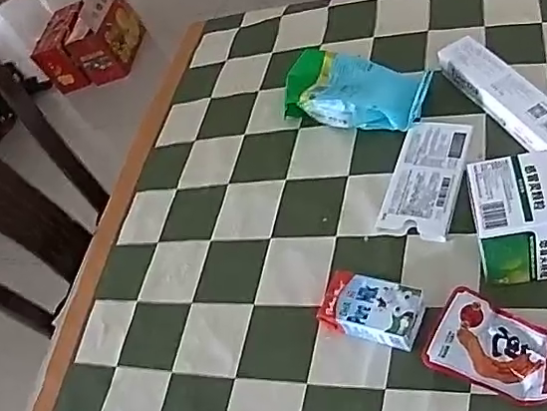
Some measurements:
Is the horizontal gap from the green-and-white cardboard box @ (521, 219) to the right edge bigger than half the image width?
No.
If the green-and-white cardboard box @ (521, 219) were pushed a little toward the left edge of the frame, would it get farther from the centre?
No.
